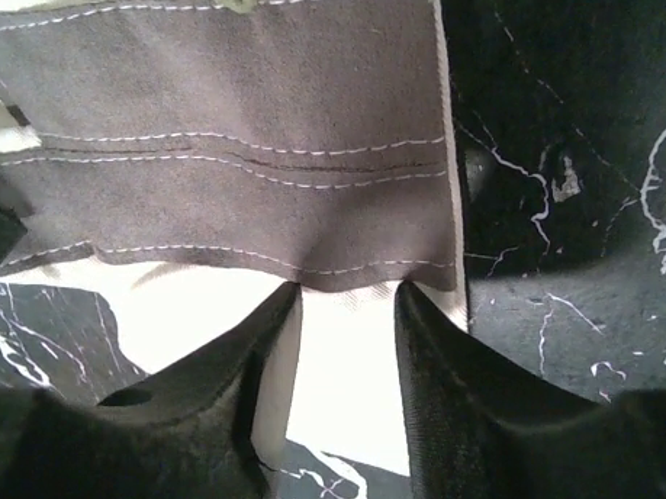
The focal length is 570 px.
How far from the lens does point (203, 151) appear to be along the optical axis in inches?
5.48

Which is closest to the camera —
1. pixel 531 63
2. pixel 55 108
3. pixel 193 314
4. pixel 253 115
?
pixel 531 63

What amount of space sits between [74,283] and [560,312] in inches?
5.89

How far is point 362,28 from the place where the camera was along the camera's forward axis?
10.2 centimetres

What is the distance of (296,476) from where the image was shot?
0.257m

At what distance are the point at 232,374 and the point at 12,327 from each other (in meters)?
0.229

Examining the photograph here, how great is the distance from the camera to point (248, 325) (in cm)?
10.9

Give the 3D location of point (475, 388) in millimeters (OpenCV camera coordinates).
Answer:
(20, 19, 78)

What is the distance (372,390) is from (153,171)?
3.72 inches

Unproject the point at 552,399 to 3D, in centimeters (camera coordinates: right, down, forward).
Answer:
(2.8, 1.9, 7.3)

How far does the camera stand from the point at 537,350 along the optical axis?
0.149 m

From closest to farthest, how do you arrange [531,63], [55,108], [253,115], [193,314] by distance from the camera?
1. [531,63]
2. [253,115]
3. [55,108]
4. [193,314]

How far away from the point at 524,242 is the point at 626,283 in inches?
0.94

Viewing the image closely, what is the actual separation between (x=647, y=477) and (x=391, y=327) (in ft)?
0.419

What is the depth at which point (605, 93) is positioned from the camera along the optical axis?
3.92 inches

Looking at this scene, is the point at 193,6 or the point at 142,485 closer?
the point at 142,485

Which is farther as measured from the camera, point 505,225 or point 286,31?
point 505,225

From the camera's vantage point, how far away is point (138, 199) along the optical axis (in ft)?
0.519

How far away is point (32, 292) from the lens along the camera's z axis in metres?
0.240

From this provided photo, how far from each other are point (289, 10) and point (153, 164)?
63 millimetres

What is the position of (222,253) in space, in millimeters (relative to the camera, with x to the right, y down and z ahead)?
(-31, 1, 162)

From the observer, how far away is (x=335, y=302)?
0.158m

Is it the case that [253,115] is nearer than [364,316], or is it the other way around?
[253,115]
